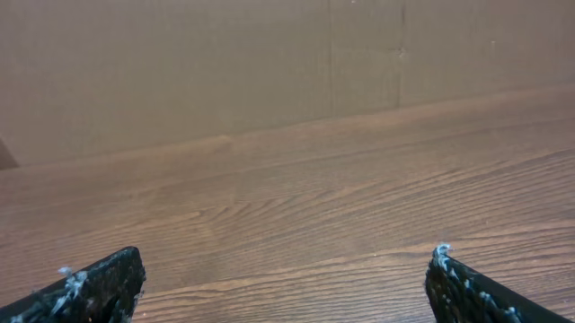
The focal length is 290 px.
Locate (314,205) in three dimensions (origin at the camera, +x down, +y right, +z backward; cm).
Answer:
(5.7, 3.3, -38.1)

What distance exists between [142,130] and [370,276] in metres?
0.53

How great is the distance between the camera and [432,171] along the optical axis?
41.5cm

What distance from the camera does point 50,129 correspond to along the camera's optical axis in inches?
22.82

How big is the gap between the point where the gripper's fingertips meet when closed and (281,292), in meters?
0.20

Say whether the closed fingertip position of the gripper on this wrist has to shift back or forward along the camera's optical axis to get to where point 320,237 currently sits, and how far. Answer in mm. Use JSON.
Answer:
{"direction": "forward", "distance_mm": 237}

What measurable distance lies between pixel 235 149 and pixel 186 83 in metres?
0.16

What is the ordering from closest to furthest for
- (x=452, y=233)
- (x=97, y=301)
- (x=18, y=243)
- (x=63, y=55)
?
(x=97, y=301), (x=452, y=233), (x=18, y=243), (x=63, y=55)

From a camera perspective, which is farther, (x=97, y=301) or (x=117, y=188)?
(x=117, y=188)

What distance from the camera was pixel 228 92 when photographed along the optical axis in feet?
1.92

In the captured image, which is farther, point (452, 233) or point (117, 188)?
point (117, 188)

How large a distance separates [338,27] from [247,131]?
0.27m

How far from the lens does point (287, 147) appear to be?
532 mm

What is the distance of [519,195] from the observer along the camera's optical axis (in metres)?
0.35

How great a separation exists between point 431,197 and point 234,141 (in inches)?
14.53

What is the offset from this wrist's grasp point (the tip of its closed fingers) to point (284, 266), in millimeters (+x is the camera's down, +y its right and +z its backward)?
(76, -3, -208)

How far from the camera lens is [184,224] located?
38.0 cm

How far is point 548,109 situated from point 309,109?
0.45 meters

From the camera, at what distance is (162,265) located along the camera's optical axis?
325mm

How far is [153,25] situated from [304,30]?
0.890 feet

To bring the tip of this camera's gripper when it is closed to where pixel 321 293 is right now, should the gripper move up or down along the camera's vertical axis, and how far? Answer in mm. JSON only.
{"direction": "down", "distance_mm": 89}

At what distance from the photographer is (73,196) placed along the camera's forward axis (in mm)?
475

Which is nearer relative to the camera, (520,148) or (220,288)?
(220,288)

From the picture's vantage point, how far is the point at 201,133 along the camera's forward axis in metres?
0.62

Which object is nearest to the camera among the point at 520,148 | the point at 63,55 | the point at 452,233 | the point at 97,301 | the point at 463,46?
the point at 97,301

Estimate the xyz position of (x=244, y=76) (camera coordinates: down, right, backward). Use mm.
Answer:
(-168, -86, -573)

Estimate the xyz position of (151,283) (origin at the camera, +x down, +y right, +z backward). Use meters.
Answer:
(0.128, -0.144, -0.303)
